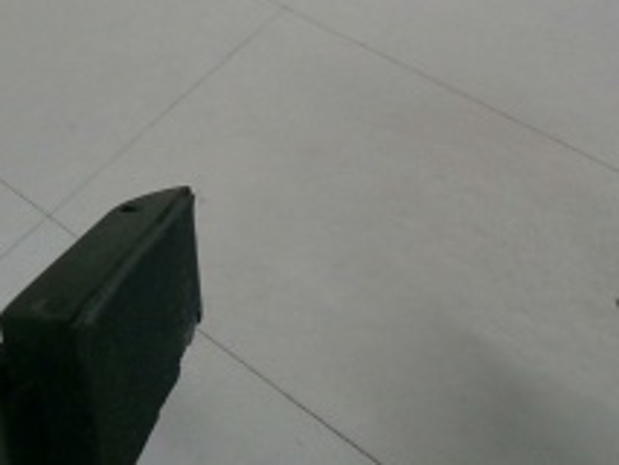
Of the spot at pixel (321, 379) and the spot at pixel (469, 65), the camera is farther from the spot at pixel (469, 65).
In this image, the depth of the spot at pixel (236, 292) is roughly 14.9cm.
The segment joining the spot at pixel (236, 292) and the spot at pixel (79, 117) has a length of 7.1cm.
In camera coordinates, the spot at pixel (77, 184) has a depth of 16.7cm.
